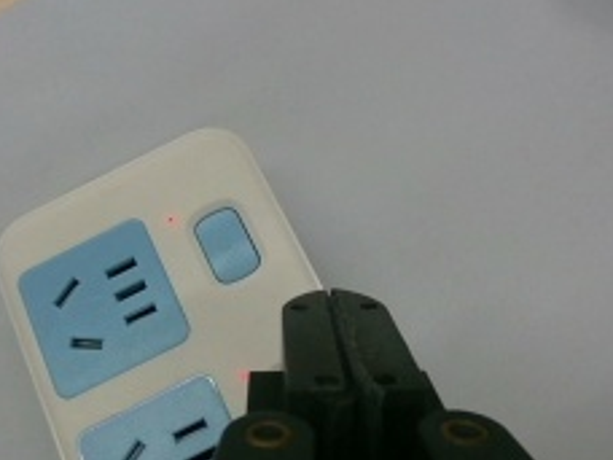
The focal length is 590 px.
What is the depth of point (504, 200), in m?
0.167
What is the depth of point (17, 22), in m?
0.201
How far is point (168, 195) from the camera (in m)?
0.144
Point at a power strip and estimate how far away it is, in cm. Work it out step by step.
Pixel: (154, 267)
Endpoints: (38, 392), (305, 258)
Apparent span = sqrt((305 - 38)^2 + (392 - 258)^2) = 299 px
Physical span: about 6.9 cm
Depth = focal length * physical span / apparent span = 590 * 6.9 / 299 = 13.6 cm
